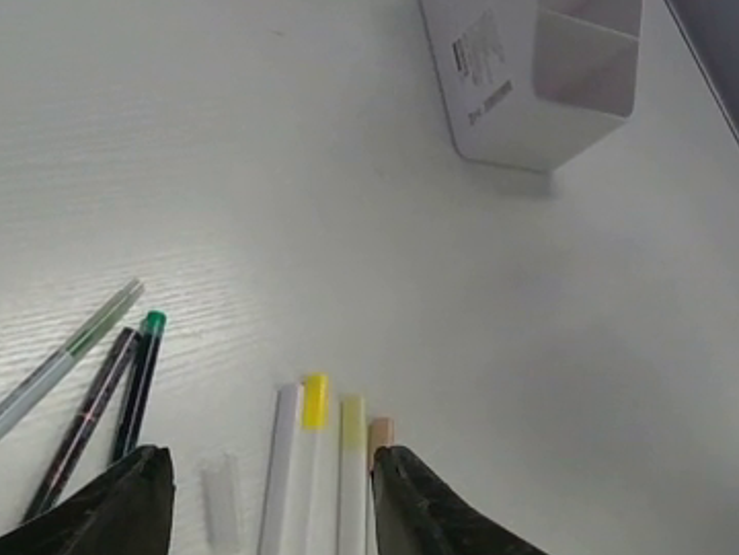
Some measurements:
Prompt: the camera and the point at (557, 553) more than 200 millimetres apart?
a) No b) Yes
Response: b

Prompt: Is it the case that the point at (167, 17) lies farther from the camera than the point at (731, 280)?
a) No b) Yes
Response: a

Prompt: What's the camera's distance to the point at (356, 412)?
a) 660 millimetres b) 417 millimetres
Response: b

